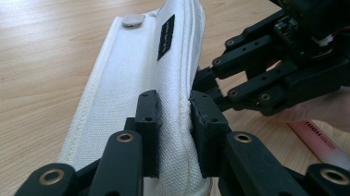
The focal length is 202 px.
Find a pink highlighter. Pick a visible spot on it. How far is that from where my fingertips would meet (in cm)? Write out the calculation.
Where the fingertips would meet: pixel (178, 114), depth ≈ 11.2 cm
Pink highlighter: pixel (319, 142), depth ≈ 21.8 cm
Forward = object depth - fingertip depth = 21.8 - 11.2 = 10.6 cm
Right of the fingertips ≈ 16.4 cm
Down from the fingertips ≈ 3.3 cm
Total distance = √(forward² + right² + down²) = √(10.6² + 16.4² + 3.3²) = 19.8 cm
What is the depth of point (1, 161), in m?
0.146
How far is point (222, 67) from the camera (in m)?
0.178
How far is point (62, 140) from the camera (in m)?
0.165
